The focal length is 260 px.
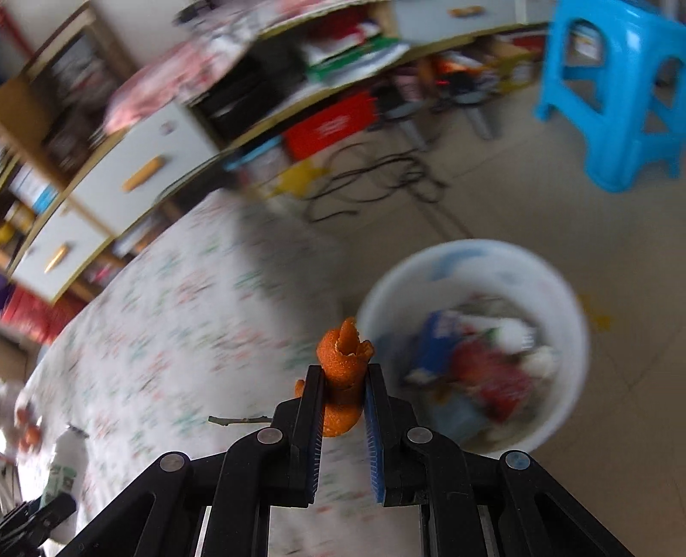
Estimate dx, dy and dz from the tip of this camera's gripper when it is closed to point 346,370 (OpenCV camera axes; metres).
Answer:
(0.001, -0.004, -0.024)

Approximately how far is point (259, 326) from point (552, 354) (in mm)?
292

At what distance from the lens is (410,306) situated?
0.283 m

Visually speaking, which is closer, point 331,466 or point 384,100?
point 331,466

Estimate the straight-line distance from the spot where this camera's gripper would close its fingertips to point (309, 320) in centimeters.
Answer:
14.2

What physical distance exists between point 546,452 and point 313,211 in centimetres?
72.5

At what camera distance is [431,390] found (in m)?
0.259

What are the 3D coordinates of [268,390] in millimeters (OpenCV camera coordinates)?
(-64, 96, 245)

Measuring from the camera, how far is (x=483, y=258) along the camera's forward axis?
0.252m

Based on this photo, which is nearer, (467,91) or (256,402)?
(256,402)

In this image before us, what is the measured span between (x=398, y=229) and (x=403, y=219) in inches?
1.12

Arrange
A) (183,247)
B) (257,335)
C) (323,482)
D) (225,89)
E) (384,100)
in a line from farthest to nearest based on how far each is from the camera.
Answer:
(384,100), (225,89), (183,247), (257,335), (323,482)

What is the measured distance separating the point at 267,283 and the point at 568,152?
2.721ft

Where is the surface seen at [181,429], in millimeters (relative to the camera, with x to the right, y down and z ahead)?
(-171, 157, 251)

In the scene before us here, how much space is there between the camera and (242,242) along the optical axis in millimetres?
337

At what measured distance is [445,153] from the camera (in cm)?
66.9

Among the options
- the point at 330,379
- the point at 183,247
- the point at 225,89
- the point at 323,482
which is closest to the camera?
the point at 330,379

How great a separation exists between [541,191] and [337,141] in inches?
23.70

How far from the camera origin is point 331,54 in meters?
0.550

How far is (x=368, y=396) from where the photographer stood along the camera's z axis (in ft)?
0.316

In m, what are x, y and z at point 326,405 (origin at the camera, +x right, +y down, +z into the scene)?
(-0.005, 0.049, 0.110)

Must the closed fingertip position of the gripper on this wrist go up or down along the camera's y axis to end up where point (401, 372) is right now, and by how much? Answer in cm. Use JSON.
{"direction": "down", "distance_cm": 4.8}

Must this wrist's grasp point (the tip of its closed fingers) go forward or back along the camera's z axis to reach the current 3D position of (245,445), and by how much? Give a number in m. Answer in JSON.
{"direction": "back", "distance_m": 0.062}

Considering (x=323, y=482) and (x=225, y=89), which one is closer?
(x=323, y=482)

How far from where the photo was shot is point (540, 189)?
1.764 feet

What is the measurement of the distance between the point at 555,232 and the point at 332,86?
612 mm

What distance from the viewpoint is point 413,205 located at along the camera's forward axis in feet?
2.053
